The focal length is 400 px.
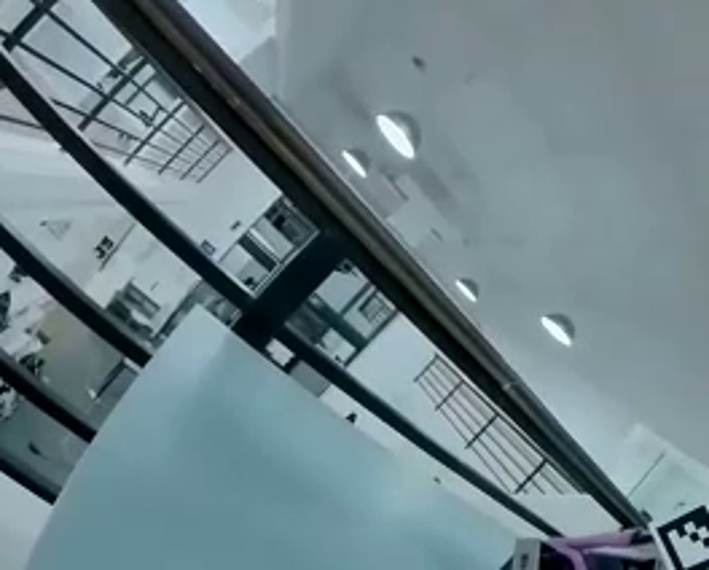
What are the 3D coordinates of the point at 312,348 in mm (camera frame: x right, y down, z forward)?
(-74, 107, 724)

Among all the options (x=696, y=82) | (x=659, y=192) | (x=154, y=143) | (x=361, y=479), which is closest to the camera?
(x=361, y=479)

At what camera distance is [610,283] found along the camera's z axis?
4023mm

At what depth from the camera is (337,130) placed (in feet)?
20.371

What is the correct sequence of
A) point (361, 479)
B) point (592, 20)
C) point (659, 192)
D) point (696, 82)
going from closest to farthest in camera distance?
point (361, 479), point (696, 82), point (592, 20), point (659, 192)

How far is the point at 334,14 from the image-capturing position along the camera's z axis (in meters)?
4.137

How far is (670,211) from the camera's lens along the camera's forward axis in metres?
2.852

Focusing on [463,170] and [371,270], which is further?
[463,170]

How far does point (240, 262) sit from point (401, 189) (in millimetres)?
2999

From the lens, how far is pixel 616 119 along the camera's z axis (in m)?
2.851

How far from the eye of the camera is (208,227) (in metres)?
6.886

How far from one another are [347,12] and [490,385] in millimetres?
4389

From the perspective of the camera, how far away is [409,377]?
7.341 m

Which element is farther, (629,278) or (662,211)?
(629,278)

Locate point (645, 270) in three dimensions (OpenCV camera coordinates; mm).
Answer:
(2892, -281, 3458)

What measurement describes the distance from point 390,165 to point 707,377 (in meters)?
5.160

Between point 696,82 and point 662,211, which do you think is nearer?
point 696,82

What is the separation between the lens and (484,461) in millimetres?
5569

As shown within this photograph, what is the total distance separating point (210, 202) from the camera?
266.69 inches

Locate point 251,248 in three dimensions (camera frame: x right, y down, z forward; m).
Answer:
(-1.780, -0.638, 7.463)

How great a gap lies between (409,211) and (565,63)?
382.6cm

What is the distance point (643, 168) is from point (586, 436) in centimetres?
397.2

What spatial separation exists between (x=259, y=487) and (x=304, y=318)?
743.6cm
